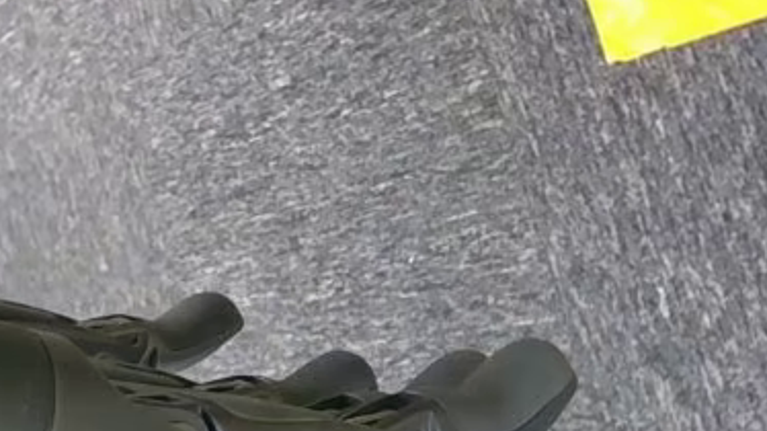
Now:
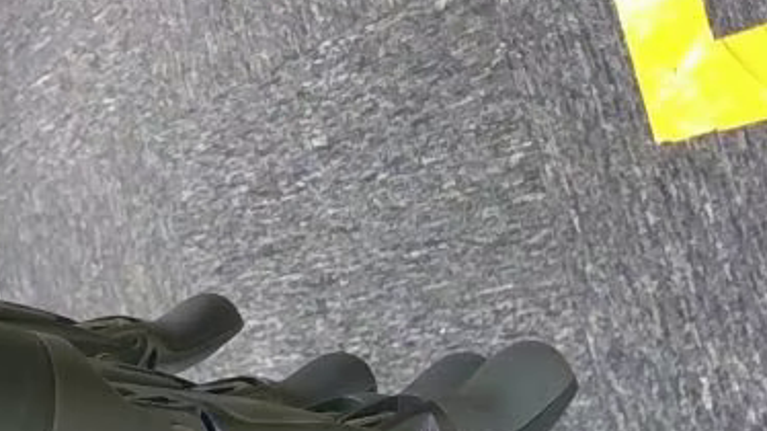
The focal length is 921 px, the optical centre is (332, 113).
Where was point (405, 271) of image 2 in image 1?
[372, 204]
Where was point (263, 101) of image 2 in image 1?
[226, 45]
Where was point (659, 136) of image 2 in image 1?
[610, 56]
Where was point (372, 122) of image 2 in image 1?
[333, 59]
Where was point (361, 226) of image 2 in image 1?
[328, 163]
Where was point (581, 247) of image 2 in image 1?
[540, 169]
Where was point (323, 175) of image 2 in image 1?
[288, 114]
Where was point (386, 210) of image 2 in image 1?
[351, 145]
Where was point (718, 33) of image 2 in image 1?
out of view
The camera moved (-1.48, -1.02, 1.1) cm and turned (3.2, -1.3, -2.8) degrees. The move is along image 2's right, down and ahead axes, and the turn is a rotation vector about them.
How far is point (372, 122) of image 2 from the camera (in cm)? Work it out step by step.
In image 1: (333, 59)
Lens distortion: small
Without the rotation = (333, 59) rotated by (-3.2, 1.3, 2.8) degrees = (355, 111)
Parallax in x = 355 - 372 = -17 px
Pixels from centre = 355 - 332 = 23 px
Depth = (focal length * move right - pixels from centre * move ahead) / parallax = (921 * (-1.48) - 23 * 1.1) / (-17) = (-1363.08 - 25.3) / (-17) = -1388.38 / (-17) = 81.7 cm
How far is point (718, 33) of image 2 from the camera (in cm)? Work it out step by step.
In image 1: out of view, so can't triangulate
Estimated depth ~ 61.3 cm
